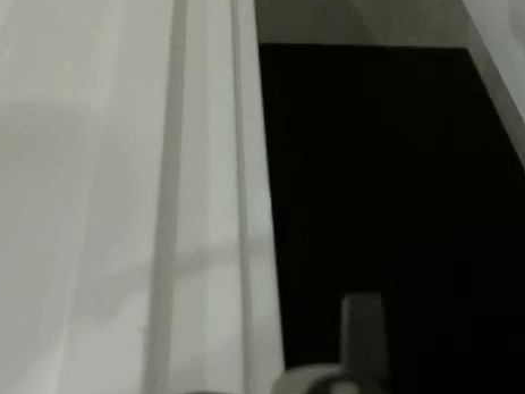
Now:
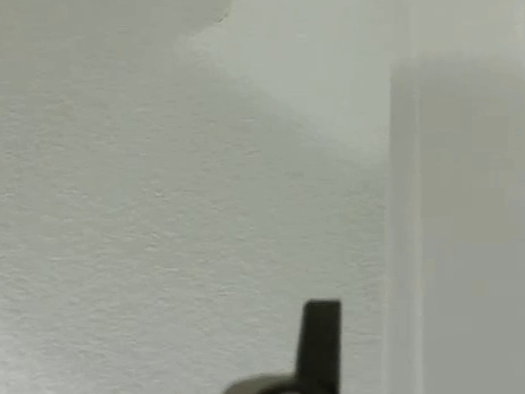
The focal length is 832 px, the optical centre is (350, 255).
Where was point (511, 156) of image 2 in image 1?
[50, 200]
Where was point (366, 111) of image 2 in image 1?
hidden
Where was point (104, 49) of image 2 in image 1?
out of view
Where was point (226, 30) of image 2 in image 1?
out of view
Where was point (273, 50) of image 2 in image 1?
out of view
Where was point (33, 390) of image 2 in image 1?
out of view
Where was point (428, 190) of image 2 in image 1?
out of view
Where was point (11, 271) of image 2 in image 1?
out of view
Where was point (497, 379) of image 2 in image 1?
out of view
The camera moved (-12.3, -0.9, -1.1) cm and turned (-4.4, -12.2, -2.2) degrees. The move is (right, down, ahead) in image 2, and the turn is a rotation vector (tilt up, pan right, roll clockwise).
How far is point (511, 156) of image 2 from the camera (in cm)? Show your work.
Match in image 1: (50, 200)
Lens distortion: small
Without the rotation = (50, 200) rotated by (4.4, 12.2, 2.2) degrees = (240, 132)
Disparity in x = 240 - 511 = -271 px
Pixels from centre = 240 - 350 = -110 px
Depth = (focal length * move right - pixels from centre * move ahead) / disparity = (832 * (-12.3) - (-110) * (-1.1)) / (-271) = (-10233.6 - 121) / (-271) = -10354.6 / (-271) = 38.2 cm
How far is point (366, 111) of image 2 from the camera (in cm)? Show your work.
Match in image 1: hidden, so can't triangulate
Estimated depth: about 65.6 cm
